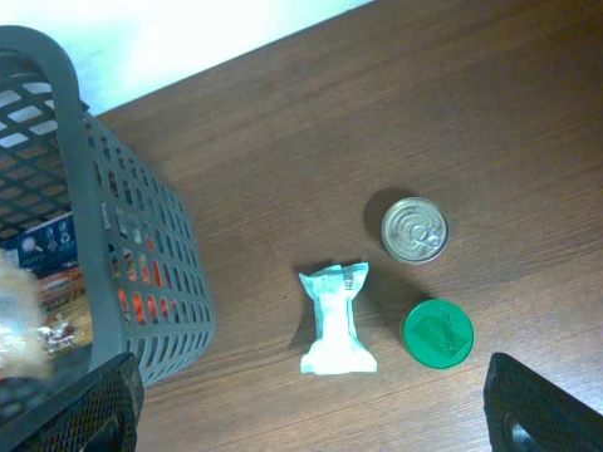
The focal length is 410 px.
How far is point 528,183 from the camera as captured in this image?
0.476m

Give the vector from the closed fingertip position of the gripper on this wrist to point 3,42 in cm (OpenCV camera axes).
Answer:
(-22.5, -17.2, 21.3)

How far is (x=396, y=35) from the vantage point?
551 mm

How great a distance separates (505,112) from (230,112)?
14.28 inches

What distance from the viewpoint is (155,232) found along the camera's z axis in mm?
382

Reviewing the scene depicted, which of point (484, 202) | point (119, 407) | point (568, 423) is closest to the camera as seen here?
point (568, 423)

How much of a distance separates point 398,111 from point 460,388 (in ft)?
1.128

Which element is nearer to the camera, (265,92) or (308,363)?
(308,363)

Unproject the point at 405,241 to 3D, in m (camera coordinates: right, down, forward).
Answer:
(0.118, 0.018, 0.458)

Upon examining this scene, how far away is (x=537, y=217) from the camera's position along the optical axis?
0.466 metres

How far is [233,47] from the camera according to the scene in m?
0.574

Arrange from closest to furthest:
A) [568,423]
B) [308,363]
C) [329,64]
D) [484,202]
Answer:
[568,423] → [308,363] → [484,202] → [329,64]

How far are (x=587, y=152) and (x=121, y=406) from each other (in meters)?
0.555

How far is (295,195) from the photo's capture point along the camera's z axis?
0.528m

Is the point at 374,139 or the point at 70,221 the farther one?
the point at 374,139

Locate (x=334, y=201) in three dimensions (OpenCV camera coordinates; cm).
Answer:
(4.3, -3.1, 51.6)

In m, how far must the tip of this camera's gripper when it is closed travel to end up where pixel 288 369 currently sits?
0.410

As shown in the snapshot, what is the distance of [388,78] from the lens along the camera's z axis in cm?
53.9

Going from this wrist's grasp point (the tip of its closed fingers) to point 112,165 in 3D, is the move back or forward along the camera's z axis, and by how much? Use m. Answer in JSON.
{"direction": "forward", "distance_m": 0.241}

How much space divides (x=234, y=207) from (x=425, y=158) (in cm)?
25.3

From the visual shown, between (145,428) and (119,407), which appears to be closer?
(119,407)

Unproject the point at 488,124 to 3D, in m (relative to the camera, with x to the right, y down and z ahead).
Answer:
(0.234, -0.127, 0.501)

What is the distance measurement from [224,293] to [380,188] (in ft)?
0.772

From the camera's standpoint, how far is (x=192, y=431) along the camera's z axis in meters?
0.487

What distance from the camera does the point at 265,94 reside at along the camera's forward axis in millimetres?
568

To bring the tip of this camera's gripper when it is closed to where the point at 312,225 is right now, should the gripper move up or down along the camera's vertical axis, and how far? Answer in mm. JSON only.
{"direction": "up", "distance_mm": 35}

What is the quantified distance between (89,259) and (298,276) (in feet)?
0.936
